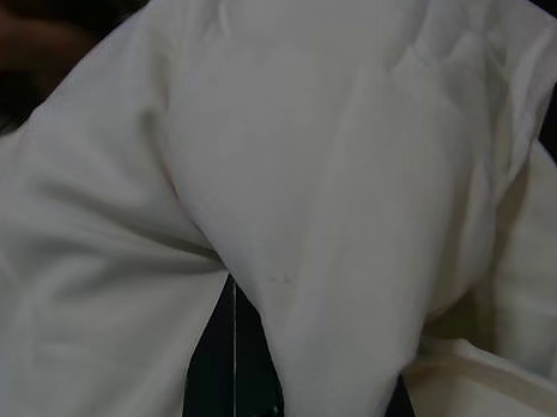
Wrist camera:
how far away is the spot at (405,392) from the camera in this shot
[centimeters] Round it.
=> 6 centimeters.
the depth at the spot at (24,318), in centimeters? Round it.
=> Close to 11 centimeters.
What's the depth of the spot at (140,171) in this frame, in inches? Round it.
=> About 5 inches from the camera.
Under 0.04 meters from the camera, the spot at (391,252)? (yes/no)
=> No.
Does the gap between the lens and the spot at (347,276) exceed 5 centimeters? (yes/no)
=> Yes.
